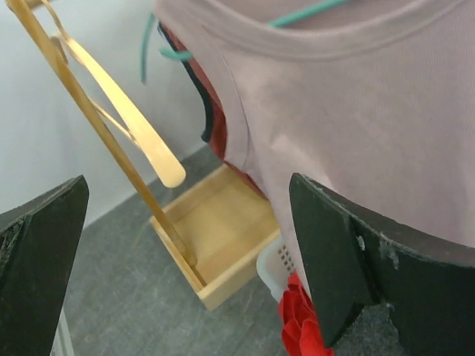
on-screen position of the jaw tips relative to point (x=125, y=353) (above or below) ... above
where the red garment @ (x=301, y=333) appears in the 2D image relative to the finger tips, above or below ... below
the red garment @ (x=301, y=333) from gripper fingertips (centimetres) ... 38
